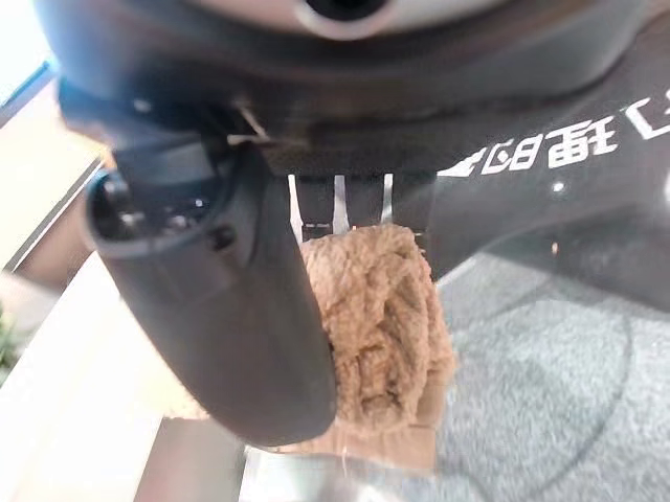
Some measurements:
Point (176, 114) further away than point (506, 388)? Return JSON. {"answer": false}
What's the camera depth reading for point (299, 163), in millimeters? Roughly is fine. Return JSON. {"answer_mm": 68}
point (477, 429) or point (56, 470) nearer to camera
Return JSON. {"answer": "point (56, 470)"}
Taking depth into account, what's the distance between point (299, 163) and point (56, 470), in millimeters? Roughly is fine. Return JSON. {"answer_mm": 416}
Depth to point (407, 169), please. (Unit: millimeters) Roughly is fine. Return JSON. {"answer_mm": 74}
